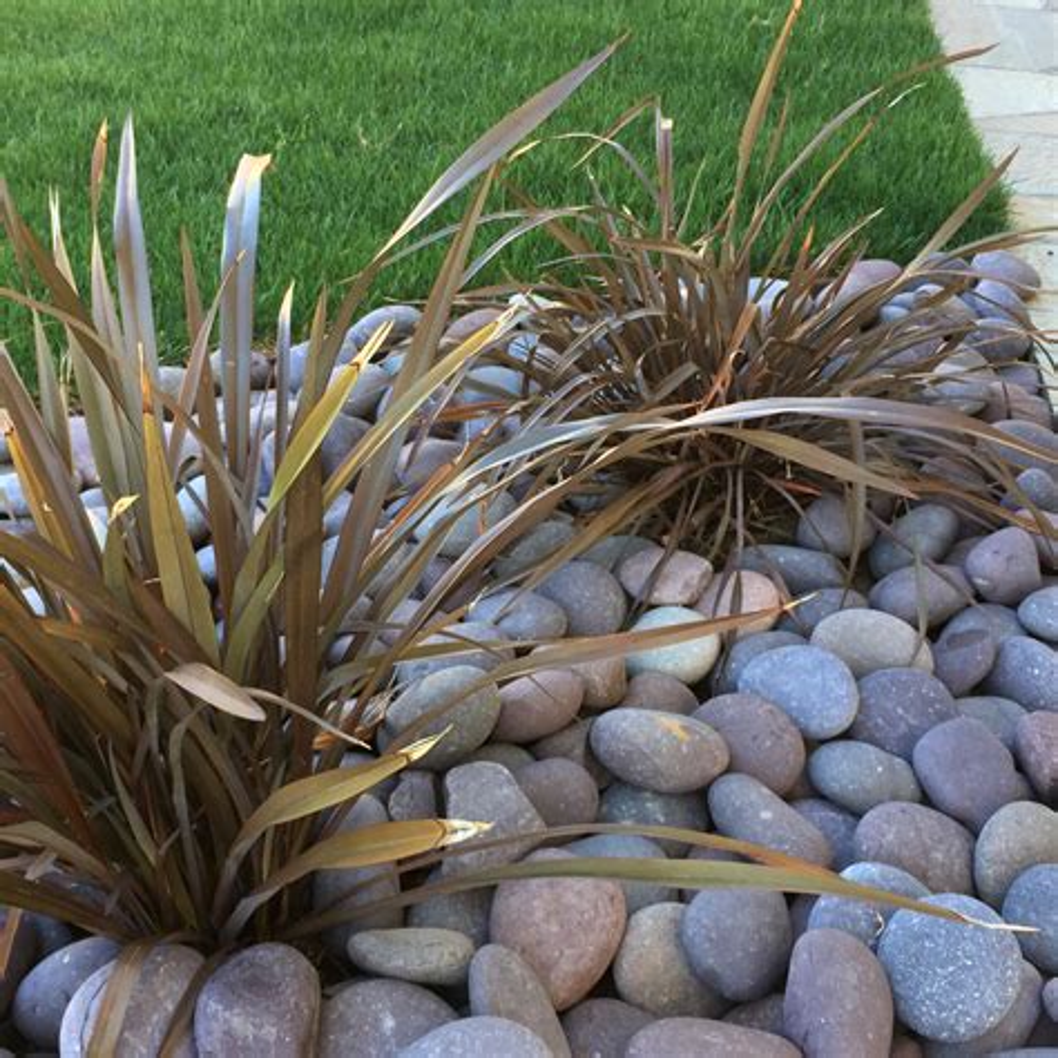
Prompt: Estimate the real-world distance between the flat stone at (561, 929) and the point at (664, 760). Measure in m. Round it. Just the number.
Response: 0.2

Prompt: Quick one: the point at (376, 844) or the point at (664, 760), which is farther out from the camera?
Response: point at (664, 760)

Prompt: The flat stone at (561, 929) is how far from the camera, in m? Round it. Just the number.
Response: 1.4

Prompt: What distance separates the point at (121, 715) from the camera, in m? Round it. Just the number.
Response: 1.3

Prompt: How far apart are the point at (376, 844) and the point at (289, 572) in real space, point to point, in m? Round it. Just the number.
Response: 0.2

Prompt: Check: the point at (289, 572) nearer than 0.9 m to camera? True or false?
Response: False

